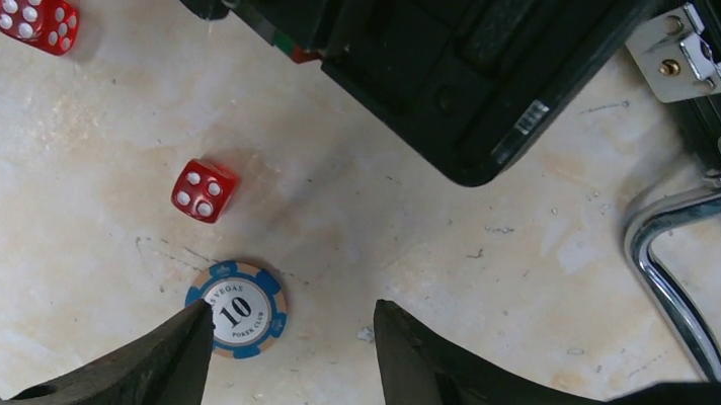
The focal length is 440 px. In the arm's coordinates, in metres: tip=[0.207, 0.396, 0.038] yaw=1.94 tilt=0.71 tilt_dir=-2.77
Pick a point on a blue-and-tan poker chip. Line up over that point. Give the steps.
Blue-and-tan poker chip: pixel (239, 289)
Going straight down, the gripper lands at: (296, 289)
Error right in the image ≈ -0.022 m
Error up in the image ≈ 0.001 m
Image right, in the arm's axes = (cos(yaw), sin(yaw)) = (cos(1.94), sin(1.94)) = (-0.361, 0.933)
Image up, in the arm's axes = (-sin(yaw), cos(yaw)) = (-0.933, -0.361)
Move = error right × image right + error up × image up = -0.022 × (-0.361, 0.933) + 0.001 × (-0.933, -0.361) = (0.007, -0.021) m
Goal = tip + move = (0.207, 0.396) + (0.007, -0.021) = (0.214, 0.375) m
Distance to move = √(0.007² + (-0.021)²) = 0.022 m
Lined up before moving (within 0.02 m)? 0.022 ≥ 0.02, so no
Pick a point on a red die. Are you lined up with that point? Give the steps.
Red die: pixel (36, 20)
Going straight down, the gripper lands at: (296, 289)
Error right in the image ≈ -0.082 m
Error up in the image ≈ 0.092 m
Image right, in the arm's axes = (cos(yaw), sin(yaw)) = (cos(1.94), sin(1.94)) = (-0.361, 0.933)
Image up, in the arm's axes = (-sin(yaw), cos(yaw)) = (-0.933, -0.361)
Move = error right × image right + error up × image up = -0.082 × (-0.361, 0.933) + 0.092 × (-0.933, -0.361) = (-0.056, -0.110) m
Goal = tip + move = (0.207, 0.396) + (-0.056, -0.110) = (0.151, 0.286) m
Distance to move = √((-0.056)² + (-0.110)²) = 0.123 m
Lined up (within 0.02 m)? 0.123 ≥ 0.02, so no
